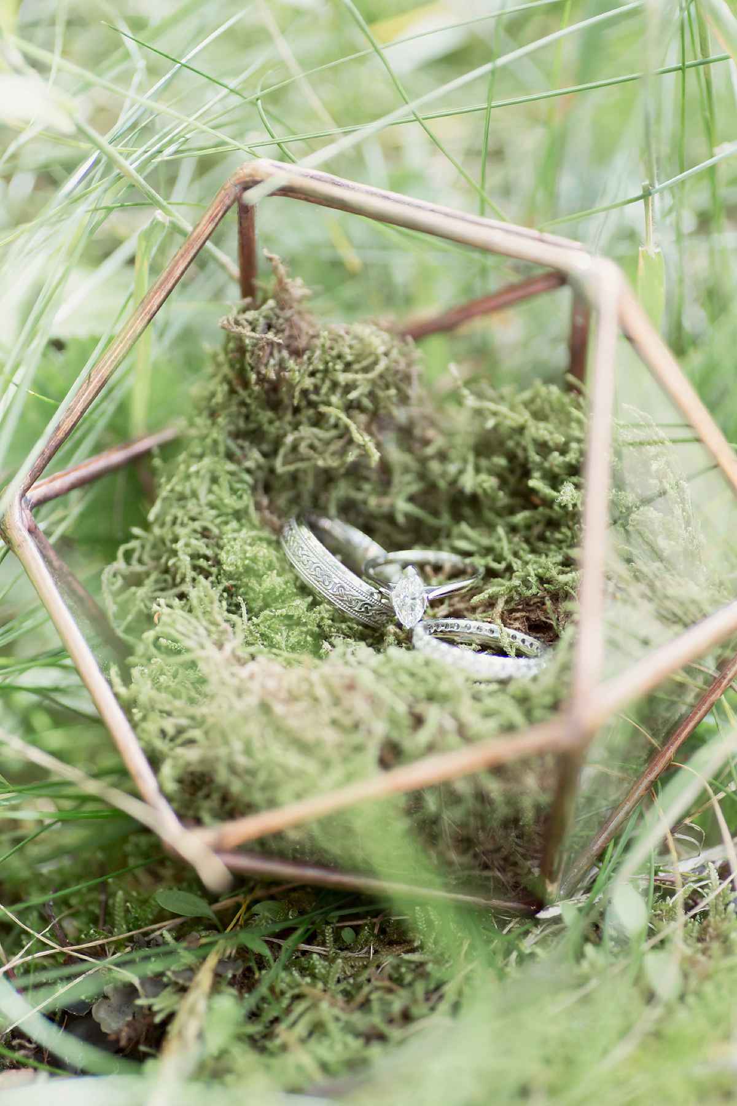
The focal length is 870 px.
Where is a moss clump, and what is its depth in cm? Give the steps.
Pixel: (292, 652)
Opposite edges: (323, 855), (363, 324)
Apparent size = √((363 - 323)² + (855 - 324)²) = 533 px
Physical size ≈ 7.6 cm
Distance = focal length · physical size / apparent size = 870 · 7.6 / 533 = 12.4 cm
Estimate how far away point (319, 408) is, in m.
0.128
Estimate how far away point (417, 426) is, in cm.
13.9
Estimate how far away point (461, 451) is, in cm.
14.0
